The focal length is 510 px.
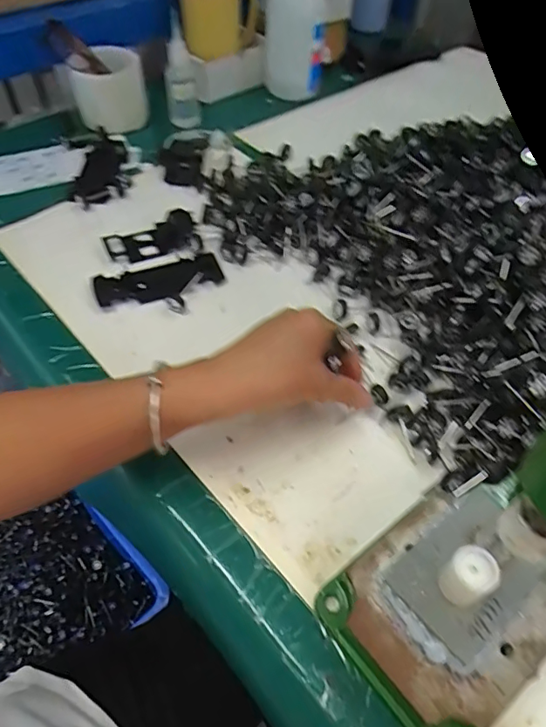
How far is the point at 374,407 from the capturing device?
421 millimetres

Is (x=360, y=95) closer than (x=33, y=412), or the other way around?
(x=33, y=412)

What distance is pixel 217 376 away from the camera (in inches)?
13.43

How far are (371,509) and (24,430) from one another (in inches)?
9.50

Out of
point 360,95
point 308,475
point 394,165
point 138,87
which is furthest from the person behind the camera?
point 360,95

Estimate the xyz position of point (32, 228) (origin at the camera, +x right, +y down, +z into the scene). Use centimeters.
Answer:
(-26.3, -14.7, 56.7)

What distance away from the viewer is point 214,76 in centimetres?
73.2

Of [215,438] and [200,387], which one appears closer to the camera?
[200,387]

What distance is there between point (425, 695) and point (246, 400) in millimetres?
201

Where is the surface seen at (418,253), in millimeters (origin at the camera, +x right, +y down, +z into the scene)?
(148, -111, 518)

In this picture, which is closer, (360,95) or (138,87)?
(138,87)

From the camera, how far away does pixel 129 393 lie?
32.6 cm

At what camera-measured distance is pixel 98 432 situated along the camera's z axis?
32.6 cm

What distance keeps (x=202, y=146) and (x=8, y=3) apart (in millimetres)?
333

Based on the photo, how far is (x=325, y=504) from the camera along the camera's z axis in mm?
370

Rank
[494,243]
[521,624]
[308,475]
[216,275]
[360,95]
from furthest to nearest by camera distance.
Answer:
[360,95] > [216,275] > [494,243] > [308,475] > [521,624]

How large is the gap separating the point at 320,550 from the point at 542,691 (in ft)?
0.512

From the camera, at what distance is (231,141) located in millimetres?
692

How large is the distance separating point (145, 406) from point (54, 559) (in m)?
0.749

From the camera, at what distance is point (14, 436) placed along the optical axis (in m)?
0.311

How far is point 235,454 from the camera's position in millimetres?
396

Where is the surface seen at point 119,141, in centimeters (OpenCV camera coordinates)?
(-19.5, -28.2, 66.3)

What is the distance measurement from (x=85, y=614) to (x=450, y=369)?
80.2cm
